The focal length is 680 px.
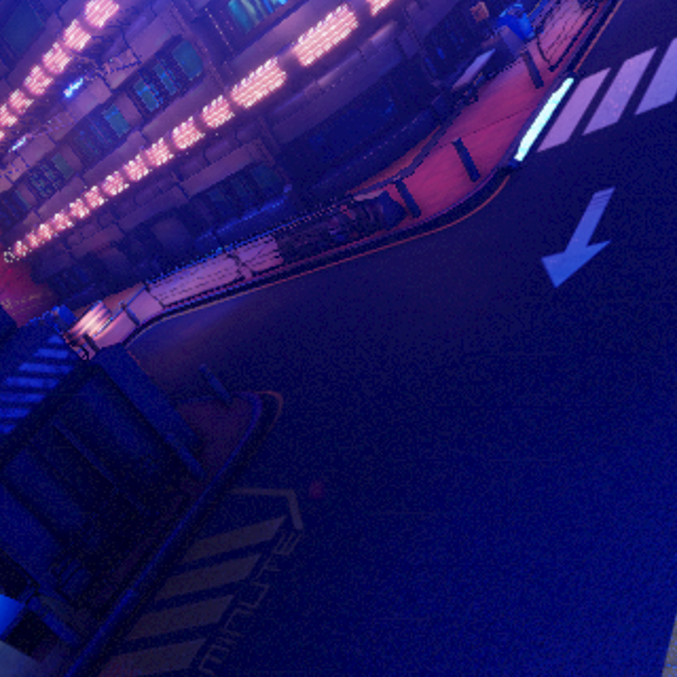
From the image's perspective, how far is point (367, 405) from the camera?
11.6 meters

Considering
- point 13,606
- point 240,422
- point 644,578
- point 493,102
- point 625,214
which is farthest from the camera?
point 493,102

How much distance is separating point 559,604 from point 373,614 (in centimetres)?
206

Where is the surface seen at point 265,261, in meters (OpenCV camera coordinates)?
(-2.33, -2.27, 20.48)

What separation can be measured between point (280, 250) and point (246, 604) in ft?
42.5

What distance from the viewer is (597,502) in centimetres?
758

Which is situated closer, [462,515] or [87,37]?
[462,515]

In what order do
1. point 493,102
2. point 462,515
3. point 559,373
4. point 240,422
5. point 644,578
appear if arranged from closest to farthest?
1. point 644,578
2. point 462,515
3. point 559,373
4. point 240,422
5. point 493,102

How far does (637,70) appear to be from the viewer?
17.6 meters

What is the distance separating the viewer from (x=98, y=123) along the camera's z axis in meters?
26.8

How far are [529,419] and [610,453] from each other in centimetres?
130

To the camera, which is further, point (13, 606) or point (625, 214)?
point (625, 214)

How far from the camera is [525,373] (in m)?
10.1

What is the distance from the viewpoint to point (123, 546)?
11.6 m

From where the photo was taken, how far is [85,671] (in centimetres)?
947

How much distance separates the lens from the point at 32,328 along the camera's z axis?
11856 mm

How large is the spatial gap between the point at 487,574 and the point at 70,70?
78.6 feet

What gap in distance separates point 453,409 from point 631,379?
2351mm

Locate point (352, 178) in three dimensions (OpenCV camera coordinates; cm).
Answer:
(24, -508, 2269)

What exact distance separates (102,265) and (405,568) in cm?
2847

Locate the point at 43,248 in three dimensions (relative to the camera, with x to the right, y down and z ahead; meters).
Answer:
(-15.82, -4.77, 34.33)

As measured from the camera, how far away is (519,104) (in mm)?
19976

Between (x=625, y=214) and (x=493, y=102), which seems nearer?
(x=625, y=214)
